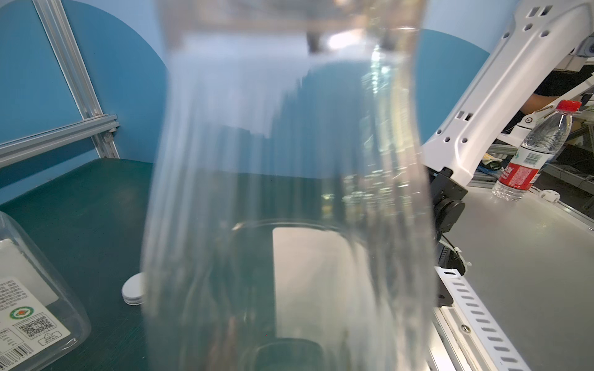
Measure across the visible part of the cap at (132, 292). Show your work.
Actual span ≈ 3.4 cm
Endpoints: (132, 276), (133, 305)
Span in pixels = √((133 − 132)² + (305 − 276)²) = 29 px
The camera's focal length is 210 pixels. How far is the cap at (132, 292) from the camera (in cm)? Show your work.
Depth = focal length × actual span ÷ span in pixels = 210 × 3.4 ÷ 29 = 24.6 cm
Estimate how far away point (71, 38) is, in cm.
45.8
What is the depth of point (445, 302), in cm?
28.3
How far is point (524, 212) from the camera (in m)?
0.522
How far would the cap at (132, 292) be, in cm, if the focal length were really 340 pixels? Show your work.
Depth = focal length × actual span ÷ span in pixels = 340 × 3.4 ÷ 29 = 39.9 cm
